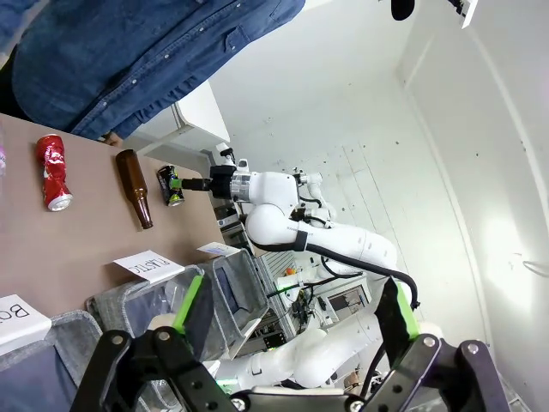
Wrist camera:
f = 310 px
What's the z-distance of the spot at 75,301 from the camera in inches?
Roughly 15.9 in.
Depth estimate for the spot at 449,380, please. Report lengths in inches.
Roughly 3.4 in.
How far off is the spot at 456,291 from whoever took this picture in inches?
Roughly 103.7 in.
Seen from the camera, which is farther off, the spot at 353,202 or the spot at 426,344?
The spot at 353,202.
